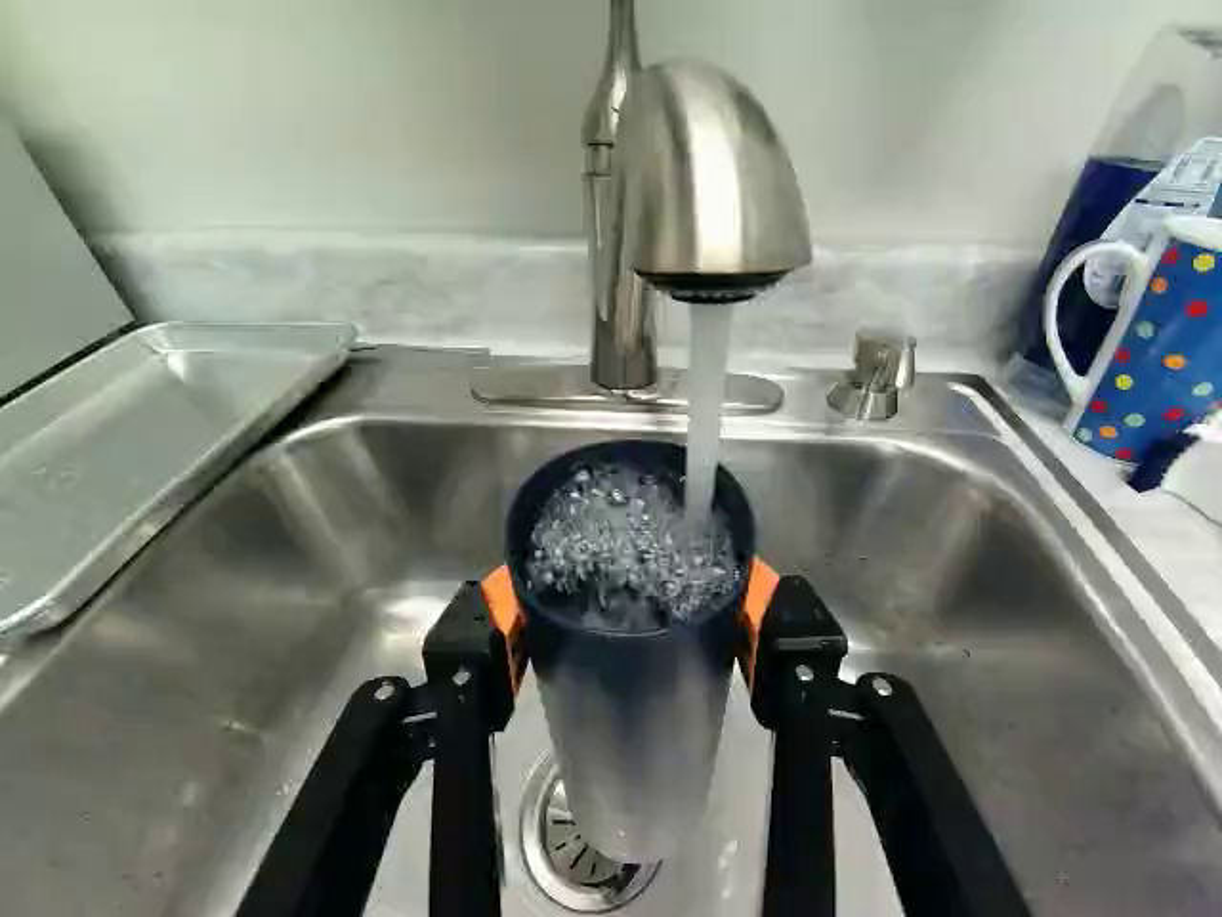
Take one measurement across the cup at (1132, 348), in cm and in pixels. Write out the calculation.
Physical size ≈ 14.1 cm
Edge pixels: (1132, 245), (1132, 461)
Size in the image = 461 - 245 = 216 px
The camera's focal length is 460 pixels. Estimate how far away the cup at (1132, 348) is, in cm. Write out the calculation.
Depth = focal length × physical size / size in the image = 460 × 14.1 / 216 = 30.0 cm
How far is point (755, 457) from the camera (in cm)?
35.9
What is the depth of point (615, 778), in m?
0.140
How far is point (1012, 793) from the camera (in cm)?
25.8
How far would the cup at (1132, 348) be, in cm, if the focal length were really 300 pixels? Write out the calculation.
Depth = focal length × physical size / size in the image = 300 × 14.1 / 216 = 19.6 cm
